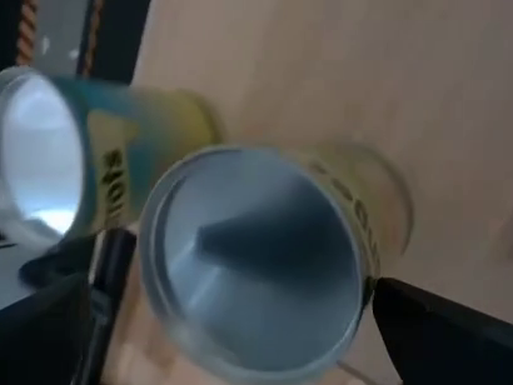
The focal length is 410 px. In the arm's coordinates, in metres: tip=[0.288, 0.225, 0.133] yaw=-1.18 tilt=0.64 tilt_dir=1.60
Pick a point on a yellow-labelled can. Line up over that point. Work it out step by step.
Yellow-labelled can: at (254, 260)
Where the gripper would land: (244, 300)
Offset right in the image: about 0.003 m
Offset up in the image: about 0.011 m
Image right, in the arm's axes = (cos(yaw), sin(yaw)) = (cos(-1.18), sin(-1.18)) = (0.381, -0.925)
Image up, in the arm's axes = (-sin(yaw), cos(yaw)) = (0.925, 0.381)
Move = offset right * image right + offset up * image up = 0.003 * (0.381, -0.925) + 0.011 * (0.925, 0.381) = (0.011, 0.001) m
New position = tip + move = (0.288, 0.225) + (0.011, 0.001) = (0.299, 0.226) m
Length of the move = sqrt(0.011^2 + 0.001^2) = 0.011 m
Lined up already (within 0.02 m)? 0.011 < 0.02, so yes
